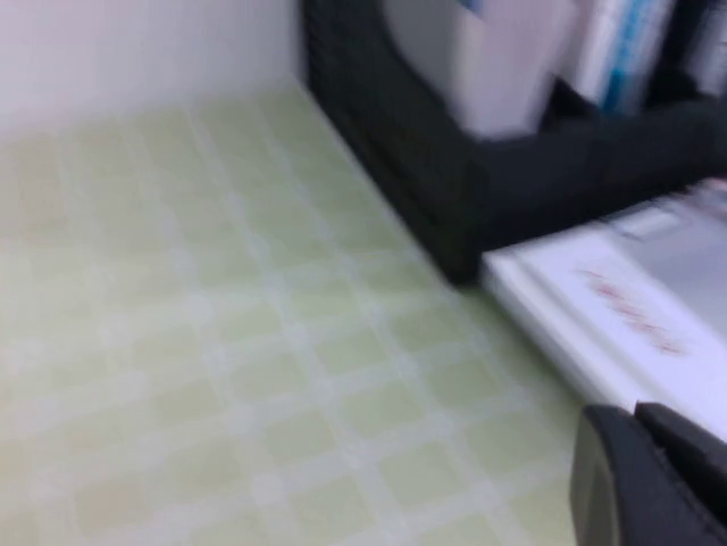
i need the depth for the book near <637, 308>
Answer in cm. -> 37.3 cm
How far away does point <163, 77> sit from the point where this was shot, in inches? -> 22.2 in
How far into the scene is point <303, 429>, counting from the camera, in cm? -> 36.9 cm
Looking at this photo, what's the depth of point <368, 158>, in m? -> 0.502 m
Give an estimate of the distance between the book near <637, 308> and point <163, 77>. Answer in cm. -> 40.6 cm
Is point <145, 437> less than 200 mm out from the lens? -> no
